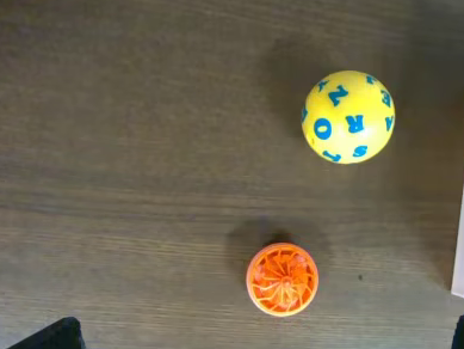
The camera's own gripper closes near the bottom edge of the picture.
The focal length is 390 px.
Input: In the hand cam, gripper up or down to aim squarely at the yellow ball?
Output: up
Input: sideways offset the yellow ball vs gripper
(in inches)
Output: right: 1.9 in
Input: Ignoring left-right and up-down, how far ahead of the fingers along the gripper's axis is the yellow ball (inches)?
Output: 7.1 in
